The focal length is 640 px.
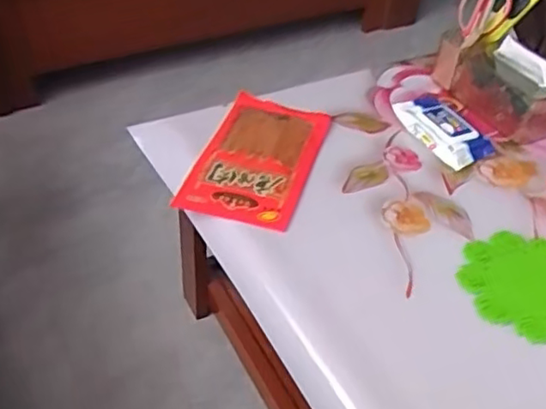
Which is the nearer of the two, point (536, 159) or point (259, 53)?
point (536, 159)

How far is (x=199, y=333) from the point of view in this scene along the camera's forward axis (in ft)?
4.017

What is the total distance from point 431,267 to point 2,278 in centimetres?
95.0

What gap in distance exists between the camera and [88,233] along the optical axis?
59.33 inches

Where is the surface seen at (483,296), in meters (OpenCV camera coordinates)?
(0.254, 0.111, 0.782)

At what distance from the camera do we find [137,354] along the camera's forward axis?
47.04 inches

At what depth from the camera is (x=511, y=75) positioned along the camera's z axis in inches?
41.76

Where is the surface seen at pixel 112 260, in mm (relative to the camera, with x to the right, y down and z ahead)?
(-357, 124, 1419)

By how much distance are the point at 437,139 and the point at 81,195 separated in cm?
91.5

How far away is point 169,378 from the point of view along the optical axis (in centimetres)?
116.8

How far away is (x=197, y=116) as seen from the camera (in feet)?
3.403

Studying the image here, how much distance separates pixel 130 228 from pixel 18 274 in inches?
10.52

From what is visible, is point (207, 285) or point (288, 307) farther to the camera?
point (207, 285)

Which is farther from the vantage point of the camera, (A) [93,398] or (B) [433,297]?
(A) [93,398]

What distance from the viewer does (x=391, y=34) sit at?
7.153 feet

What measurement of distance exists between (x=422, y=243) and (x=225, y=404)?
1.625ft

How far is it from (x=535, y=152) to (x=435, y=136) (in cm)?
16.1

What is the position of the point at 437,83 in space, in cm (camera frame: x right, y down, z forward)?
(29.3, -21.6, 115.3)

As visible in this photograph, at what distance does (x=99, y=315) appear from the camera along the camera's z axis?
1.268m

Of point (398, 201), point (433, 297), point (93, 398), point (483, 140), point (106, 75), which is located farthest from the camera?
point (106, 75)

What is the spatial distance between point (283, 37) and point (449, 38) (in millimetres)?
901

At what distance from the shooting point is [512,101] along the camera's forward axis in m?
1.009

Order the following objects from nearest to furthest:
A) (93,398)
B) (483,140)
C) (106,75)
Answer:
(483,140) < (93,398) < (106,75)
